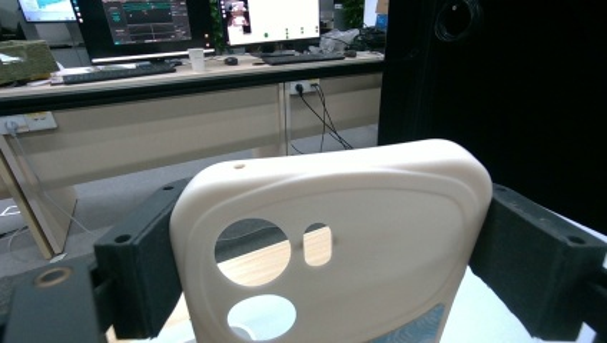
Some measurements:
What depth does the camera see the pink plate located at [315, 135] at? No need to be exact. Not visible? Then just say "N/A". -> N/A
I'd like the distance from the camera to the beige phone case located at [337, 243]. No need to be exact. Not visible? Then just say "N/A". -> Around 8 cm
